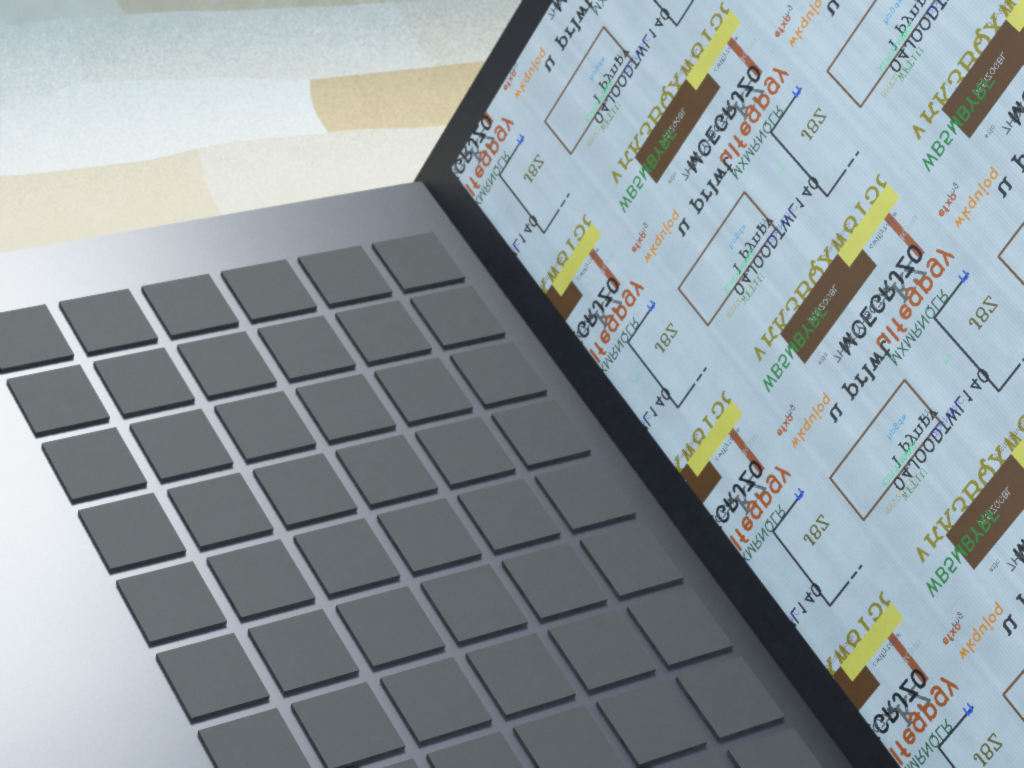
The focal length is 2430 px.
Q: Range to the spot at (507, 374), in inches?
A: Roughly 20.9 inches from the viewpoint.
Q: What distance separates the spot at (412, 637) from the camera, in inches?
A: Maybe 18.5 inches.
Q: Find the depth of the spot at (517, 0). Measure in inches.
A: 26.0 inches from the camera.
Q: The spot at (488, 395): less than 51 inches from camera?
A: yes
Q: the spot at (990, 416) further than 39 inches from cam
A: no
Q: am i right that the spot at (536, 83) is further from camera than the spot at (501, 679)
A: yes
